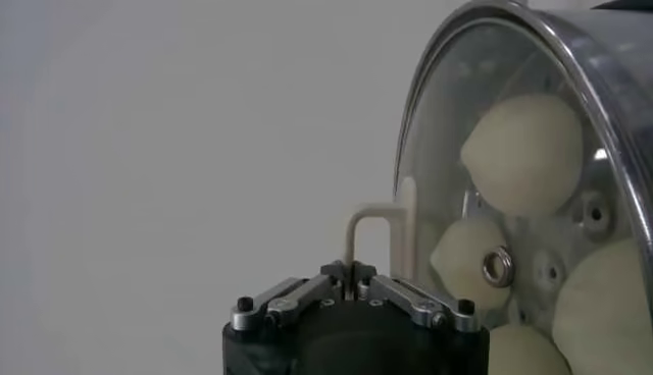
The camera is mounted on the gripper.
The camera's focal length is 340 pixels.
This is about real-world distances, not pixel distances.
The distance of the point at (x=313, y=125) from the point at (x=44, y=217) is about 460 millimeters.
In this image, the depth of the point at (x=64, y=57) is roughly 530 millimeters.
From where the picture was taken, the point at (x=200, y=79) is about 535 millimeters away.
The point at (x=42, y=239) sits 536 millimeters from the camera.
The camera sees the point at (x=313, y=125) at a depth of 543 millimeters.
